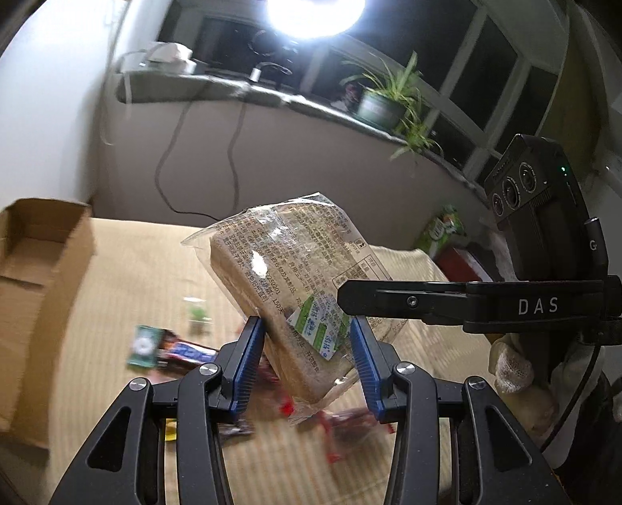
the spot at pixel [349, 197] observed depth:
30 in
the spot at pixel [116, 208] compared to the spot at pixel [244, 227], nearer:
the spot at pixel [244, 227]
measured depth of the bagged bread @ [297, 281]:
5 in
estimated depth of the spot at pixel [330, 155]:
25 in
